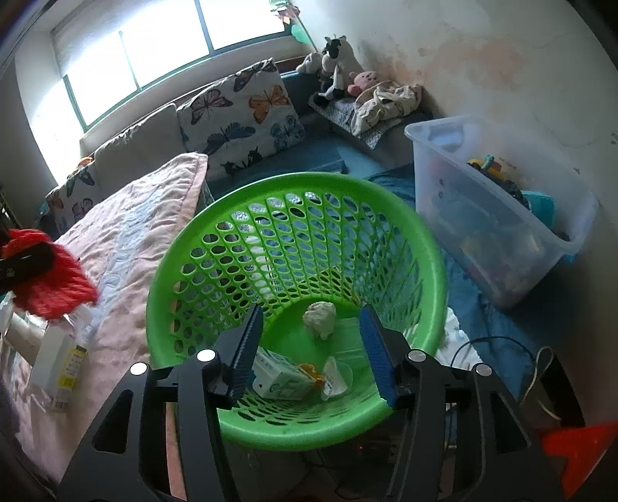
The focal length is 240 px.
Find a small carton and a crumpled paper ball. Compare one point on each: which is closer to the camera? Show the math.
Small carton: at (278, 380), depth ≈ 23.8 cm
Crumpled paper ball: at (320, 319), depth ≈ 36.4 cm
Compare the depths: 23.8 < 36.4
Closer to the camera: small carton
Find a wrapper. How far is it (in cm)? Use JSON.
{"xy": [333, 380], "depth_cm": 30.8}
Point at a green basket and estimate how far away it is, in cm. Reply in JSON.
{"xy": [185, 247], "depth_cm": 23.9}
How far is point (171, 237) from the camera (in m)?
0.271
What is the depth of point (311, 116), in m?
1.131
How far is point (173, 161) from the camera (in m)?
0.463
